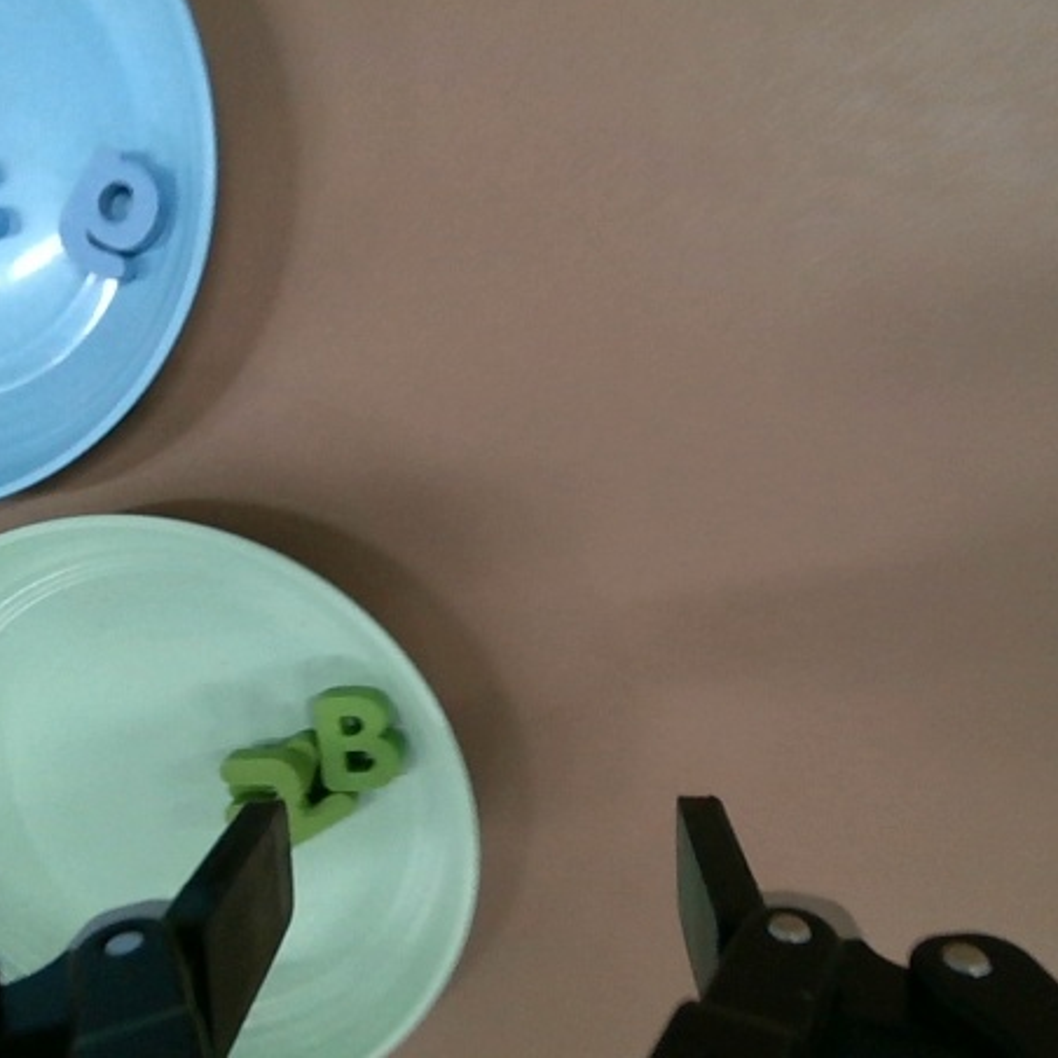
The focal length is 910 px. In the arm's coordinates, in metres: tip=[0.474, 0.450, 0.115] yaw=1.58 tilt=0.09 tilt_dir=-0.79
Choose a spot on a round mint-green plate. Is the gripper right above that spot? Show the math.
Round mint-green plate: pixel (36, 717)
Spot straight below the gripper: (528, 627)
Gap right in the image ≈ -0.155 m
Gap up in the image ≈ -0.028 m
Image right, in the arm's axes = (cos(yaw), sin(yaw)) = (cos(1.58), sin(1.58)) = (-0.009, 1.000)
Image up, in the arm's axes = (-sin(yaw), cos(yaw)) = (-1.000, -0.009)
Move = gap right · image right + gap up · image up = -0.155 · (-0.009, 1.000) + (-0.028) · (-1.000, -0.009) = (0.029, -0.155) m
New position = tip + move = (0.474, 0.450) + (0.029, -0.155) = (0.503, 0.295) m
Distance to move = √(0.029² + (-0.155)²) = 0.158 m
Lined up (within 0.02 m)? 0.158 ≥ 0.02, so no
